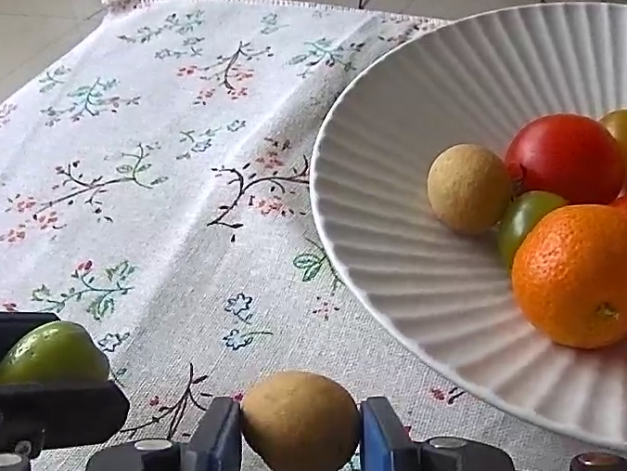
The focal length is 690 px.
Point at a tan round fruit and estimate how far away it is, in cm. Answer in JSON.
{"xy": [471, 187], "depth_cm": 19.3}
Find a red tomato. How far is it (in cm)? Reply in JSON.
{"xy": [569, 157], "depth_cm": 19.9}
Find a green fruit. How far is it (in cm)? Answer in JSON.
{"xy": [59, 350], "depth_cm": 17.1}
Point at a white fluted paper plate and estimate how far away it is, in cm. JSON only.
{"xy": [471, 82], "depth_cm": 24.9}
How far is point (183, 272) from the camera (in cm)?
24.2
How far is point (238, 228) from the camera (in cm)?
25.1
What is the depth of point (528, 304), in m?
0.16
